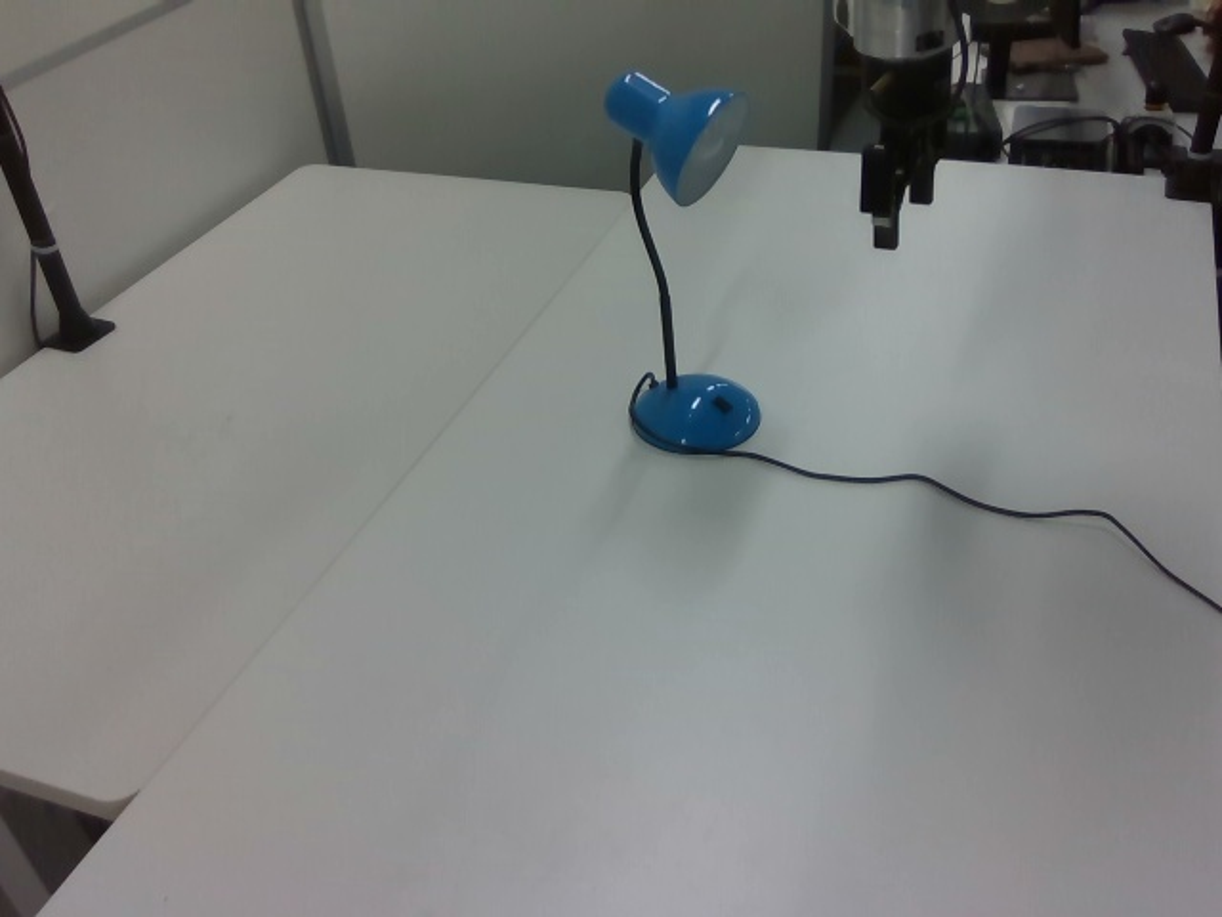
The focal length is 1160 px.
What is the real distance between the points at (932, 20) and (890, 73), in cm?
6.2
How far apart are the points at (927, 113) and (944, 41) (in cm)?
6.1
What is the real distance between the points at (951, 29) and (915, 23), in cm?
3.8
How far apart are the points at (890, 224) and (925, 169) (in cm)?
9.5
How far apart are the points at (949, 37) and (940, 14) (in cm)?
2.5
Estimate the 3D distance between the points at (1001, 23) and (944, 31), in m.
0.105
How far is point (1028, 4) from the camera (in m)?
0.817
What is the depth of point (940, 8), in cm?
92.7
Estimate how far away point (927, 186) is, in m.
1.095
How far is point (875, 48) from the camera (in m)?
0.953
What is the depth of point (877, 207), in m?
1.010
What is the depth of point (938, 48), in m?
0.946
